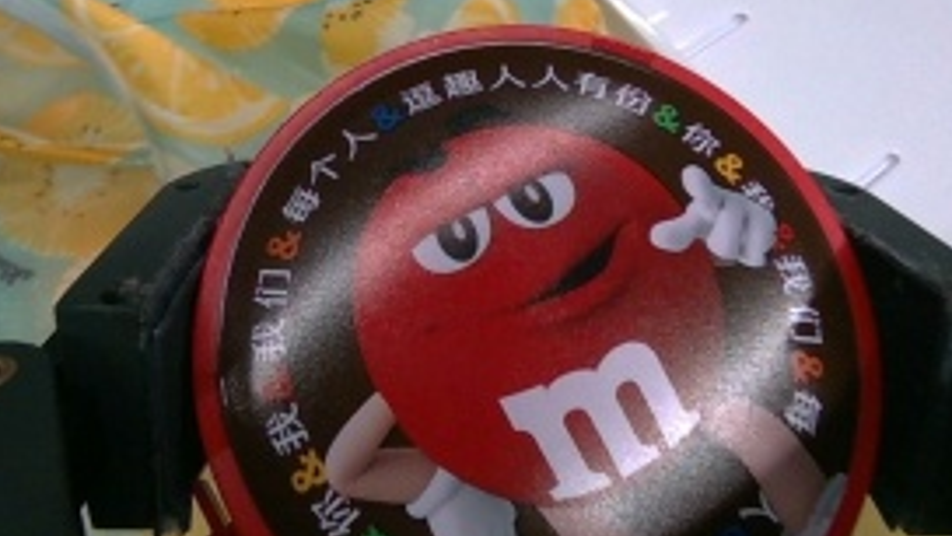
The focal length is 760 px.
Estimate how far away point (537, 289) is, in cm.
7.2
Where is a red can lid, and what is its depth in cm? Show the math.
Position in the image: (537, 376)
Opposite edges: (200, 306), (865, 301)
Span in the image = √((865 − 200)² + (306 − 301)²) = 665 px
Real span ≈ 6.4 cm
Depth = focal length × real span / span in the image = 760 × 6.4 / 665 = 7.3 cm
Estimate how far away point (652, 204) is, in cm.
7.5
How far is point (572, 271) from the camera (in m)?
0.073
